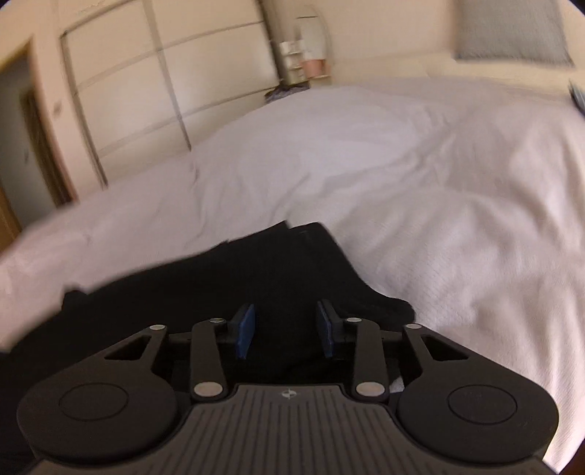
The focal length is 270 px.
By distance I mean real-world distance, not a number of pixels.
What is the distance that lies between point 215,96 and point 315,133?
167.1 cm

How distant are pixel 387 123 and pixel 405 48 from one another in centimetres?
79.5

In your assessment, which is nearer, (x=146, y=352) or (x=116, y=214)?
(x=146, y=352)

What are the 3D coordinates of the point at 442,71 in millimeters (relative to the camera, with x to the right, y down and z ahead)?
(501, -598, 659)

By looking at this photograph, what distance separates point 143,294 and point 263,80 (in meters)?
2.034

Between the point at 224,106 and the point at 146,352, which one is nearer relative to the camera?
the point at 146,352

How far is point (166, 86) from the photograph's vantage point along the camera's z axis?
5.134ft

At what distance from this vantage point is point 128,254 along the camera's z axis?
413mm

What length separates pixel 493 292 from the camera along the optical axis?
151 mm

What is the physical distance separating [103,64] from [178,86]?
2.270 feet

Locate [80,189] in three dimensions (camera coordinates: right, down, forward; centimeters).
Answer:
(-166.3, -48.4, 162.5)

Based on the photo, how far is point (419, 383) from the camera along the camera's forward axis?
5.6 centimetres

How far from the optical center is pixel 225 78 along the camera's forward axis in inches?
65.51

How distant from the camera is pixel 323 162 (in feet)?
1.337

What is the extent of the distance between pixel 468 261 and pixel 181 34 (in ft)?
7.302

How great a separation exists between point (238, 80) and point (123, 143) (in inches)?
38.93

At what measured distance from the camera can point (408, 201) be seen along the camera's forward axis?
0.911 ft

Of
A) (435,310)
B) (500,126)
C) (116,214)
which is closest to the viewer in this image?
(435,310)

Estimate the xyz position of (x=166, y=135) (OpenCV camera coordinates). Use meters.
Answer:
(-0.935, -0.857, 1.743)

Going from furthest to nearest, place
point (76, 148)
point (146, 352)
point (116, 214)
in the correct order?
point (76, 148)
point (116, 214)
point (146, 352)

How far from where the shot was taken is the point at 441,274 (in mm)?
180

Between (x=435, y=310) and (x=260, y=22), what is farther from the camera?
(x=260, y=22)

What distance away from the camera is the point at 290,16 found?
4.548 ft
